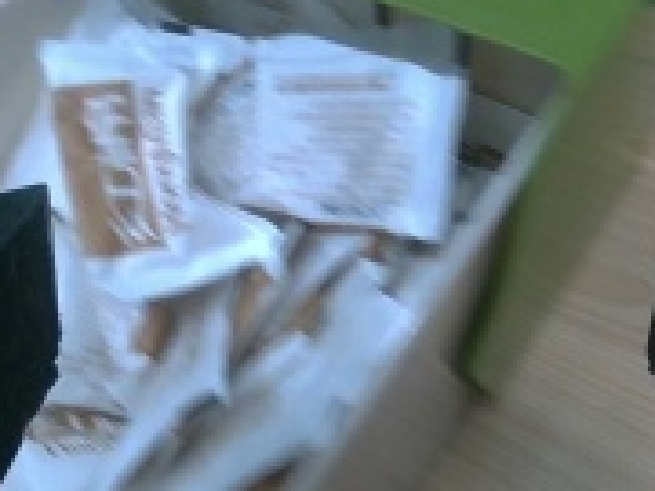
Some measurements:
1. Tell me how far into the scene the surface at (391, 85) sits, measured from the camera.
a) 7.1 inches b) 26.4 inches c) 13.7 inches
a
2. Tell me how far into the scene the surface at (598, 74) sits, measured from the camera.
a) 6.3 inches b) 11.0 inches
a
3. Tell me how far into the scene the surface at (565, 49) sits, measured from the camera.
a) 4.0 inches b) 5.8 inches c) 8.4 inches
b
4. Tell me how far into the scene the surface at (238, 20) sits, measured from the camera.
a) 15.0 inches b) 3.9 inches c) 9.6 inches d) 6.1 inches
c
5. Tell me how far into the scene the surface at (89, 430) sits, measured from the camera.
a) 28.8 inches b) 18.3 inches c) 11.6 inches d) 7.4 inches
d
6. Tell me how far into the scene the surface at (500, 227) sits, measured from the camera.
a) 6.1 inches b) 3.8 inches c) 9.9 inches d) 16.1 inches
a
